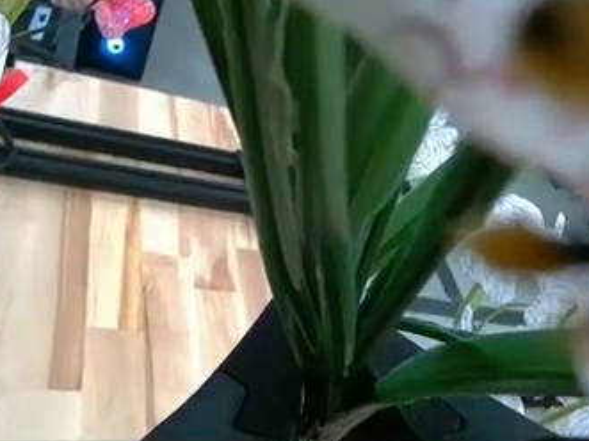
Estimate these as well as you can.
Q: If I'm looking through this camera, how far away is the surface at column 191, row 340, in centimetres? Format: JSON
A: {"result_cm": 45.0}
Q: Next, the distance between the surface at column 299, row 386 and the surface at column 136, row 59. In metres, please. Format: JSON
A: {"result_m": 2.132}
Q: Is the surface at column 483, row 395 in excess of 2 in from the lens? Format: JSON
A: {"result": true}
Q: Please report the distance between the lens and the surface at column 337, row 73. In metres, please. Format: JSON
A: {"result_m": 0.065}
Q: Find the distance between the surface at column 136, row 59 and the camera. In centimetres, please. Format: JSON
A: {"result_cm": 204.5}
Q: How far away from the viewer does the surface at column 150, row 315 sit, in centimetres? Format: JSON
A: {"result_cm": 45.1}
